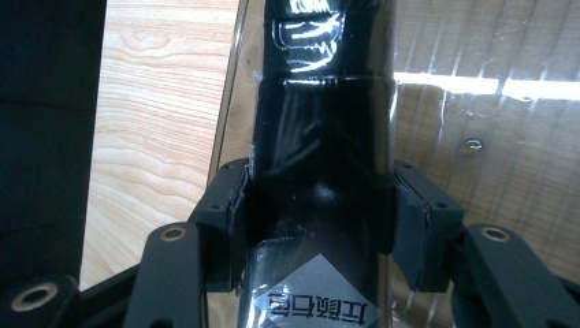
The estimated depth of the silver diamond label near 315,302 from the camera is 7.3 centimetres.
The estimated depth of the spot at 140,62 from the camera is 25.8 centimetres.
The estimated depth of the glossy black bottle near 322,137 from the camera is 7.5 centimetres.
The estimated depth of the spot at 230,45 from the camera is 20.1 centimetres.
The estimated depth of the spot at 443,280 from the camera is 7.3 centimetres.
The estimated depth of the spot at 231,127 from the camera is 20.4 centimetres.
